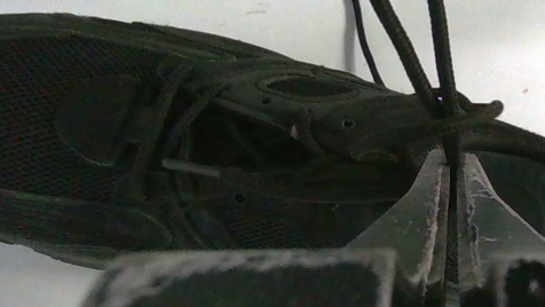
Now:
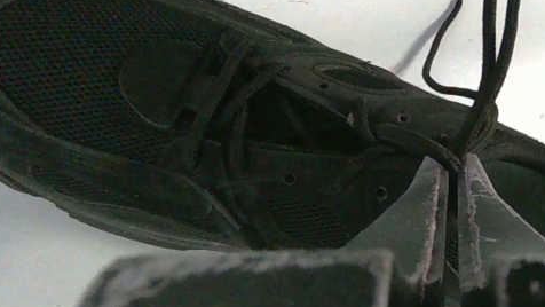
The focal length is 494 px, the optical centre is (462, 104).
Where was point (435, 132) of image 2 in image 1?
[386, 133]
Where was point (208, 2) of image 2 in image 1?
[147, 30]
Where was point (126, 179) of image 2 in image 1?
[83, 220]
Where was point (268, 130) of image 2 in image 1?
[215, 152]
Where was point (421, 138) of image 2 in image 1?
[371, 141]
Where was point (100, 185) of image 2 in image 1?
[59, 229]
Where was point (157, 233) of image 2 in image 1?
hidden
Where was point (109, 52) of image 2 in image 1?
[43, 98]
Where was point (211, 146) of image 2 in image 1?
[158, 177]
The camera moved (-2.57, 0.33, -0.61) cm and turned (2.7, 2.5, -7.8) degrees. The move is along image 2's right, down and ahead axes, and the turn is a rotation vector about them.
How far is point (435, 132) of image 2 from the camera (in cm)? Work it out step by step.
Same point in image 1: (386, 133)
Lens distortion: small
Without the rotation = (386, 133) rotated by (-2.7, -2.5, 7.8) degrees = (359, 144)
Parallax in x = 359 - 435 = -76 px
Pixels from centre = 359 - 462 = -103 px
Depth = (focal length * move right - pixels from centre * move ahead) / parallax = (494 * (-2.57) - (-103) * (-0.61)) / (-76) = (-1269.58 - 62.83) / (-76) = -1332.41 / (-76) = 17.5 cm
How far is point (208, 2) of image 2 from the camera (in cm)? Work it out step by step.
Same point in image 1: (147, 30)
Lens distortion: small
Without the rotation = (147, 30) rotated by (-2.7, -2.5, 7.8) degrees = (130, 7)
Parallax in x = 130 - 208 = -78 px
Pixels from centre = 130 - 462 = -332 px
Depth = (focal length * move right - pixels from centre * move ahead) / parallax = (494 * (-2.57) - (-332) * (-0.61)) / (-78) = (-1269.58 - 202.52) / (-78) = -1472.1 / (-78) = 18.9 cm
